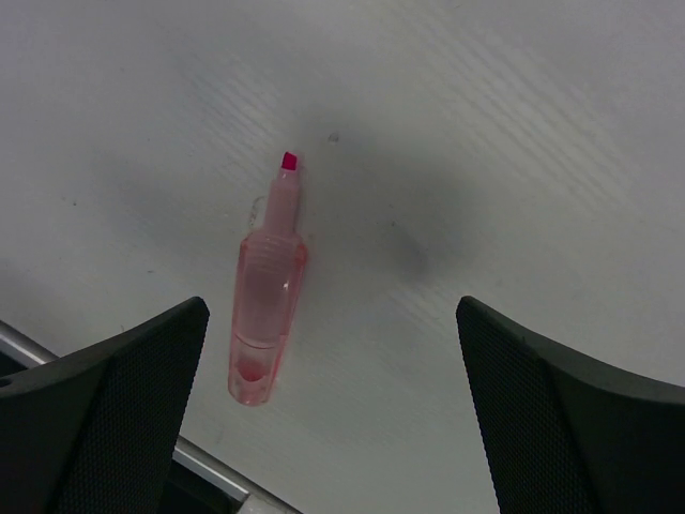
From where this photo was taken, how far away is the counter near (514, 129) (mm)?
Roughly 152 mm
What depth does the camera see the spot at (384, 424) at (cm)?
Roughly 20 cm
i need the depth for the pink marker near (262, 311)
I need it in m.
Roughly 0.18 m
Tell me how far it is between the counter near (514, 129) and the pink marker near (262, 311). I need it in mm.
Roughly 123 mm
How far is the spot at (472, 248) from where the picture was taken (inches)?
Roughly 7 in
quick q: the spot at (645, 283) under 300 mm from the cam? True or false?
True
